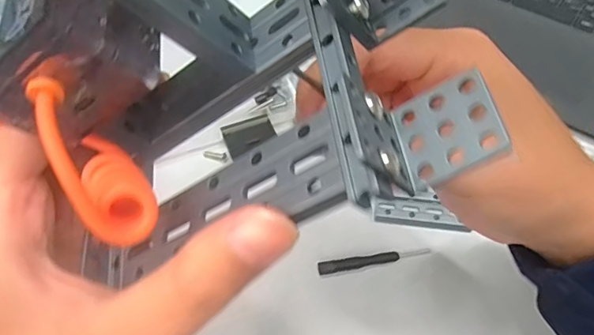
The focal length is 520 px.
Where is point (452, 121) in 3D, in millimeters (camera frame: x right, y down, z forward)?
(37, -11, 123)

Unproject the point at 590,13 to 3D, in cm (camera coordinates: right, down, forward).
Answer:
(25.2, -13.2, 44.2)

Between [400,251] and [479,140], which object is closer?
[479,140]

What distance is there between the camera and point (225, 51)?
0.465ft

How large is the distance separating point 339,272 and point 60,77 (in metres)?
0.235

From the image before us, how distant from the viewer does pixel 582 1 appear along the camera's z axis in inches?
17.73

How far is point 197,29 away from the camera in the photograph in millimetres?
135

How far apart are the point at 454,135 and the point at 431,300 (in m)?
0.217

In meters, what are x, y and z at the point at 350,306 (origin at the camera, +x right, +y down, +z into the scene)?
(0.032, 0.085, 0.314)

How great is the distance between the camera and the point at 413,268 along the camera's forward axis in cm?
32.3

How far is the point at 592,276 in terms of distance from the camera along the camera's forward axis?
7.96 inches

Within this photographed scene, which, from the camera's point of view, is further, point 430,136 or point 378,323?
point 378,323

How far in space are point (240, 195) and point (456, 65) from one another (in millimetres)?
102

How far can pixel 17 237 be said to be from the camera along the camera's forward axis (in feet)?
0.471

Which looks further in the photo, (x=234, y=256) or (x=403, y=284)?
(x=403, y=284)

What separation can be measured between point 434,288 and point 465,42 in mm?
176

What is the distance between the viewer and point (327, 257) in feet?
1.067

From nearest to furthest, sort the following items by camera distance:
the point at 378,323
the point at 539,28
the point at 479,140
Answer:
the point at 479,140, the point at 378,323, the point at 539,28

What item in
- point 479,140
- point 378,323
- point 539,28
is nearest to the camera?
point 479,140

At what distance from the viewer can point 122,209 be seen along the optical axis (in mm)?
131

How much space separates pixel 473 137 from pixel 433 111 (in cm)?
1.3

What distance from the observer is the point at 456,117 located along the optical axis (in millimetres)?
123

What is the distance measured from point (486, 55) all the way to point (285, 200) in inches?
4.32
